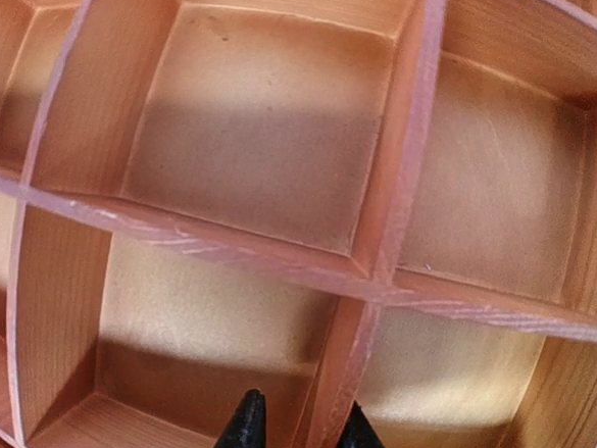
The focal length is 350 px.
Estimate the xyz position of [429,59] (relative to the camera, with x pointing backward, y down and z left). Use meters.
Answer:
(-0.062, -0.033, -0.027)

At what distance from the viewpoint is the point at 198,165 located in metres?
0.112

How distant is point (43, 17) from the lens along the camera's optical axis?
11.5 cm

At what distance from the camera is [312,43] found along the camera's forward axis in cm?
10.9

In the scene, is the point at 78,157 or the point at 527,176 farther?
the point at 527,176

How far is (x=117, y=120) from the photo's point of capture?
0.100 metres

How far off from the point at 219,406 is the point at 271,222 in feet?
0.235

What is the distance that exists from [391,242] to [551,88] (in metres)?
0.101

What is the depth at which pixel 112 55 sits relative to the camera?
0.282 ft

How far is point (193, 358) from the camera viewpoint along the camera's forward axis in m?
0.114

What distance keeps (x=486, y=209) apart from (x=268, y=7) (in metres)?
0.104

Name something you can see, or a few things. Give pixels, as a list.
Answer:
- divider wall [330,384]

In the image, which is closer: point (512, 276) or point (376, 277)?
point (376, 277)

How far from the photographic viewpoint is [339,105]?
0.357 feet

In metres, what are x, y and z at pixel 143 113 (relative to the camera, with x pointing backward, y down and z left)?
(-0.112, -0.040, 0.056)

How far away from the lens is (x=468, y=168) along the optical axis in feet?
0.352

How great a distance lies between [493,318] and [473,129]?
0.231 ft

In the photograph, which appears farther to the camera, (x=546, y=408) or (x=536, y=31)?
(x=546, y=408)
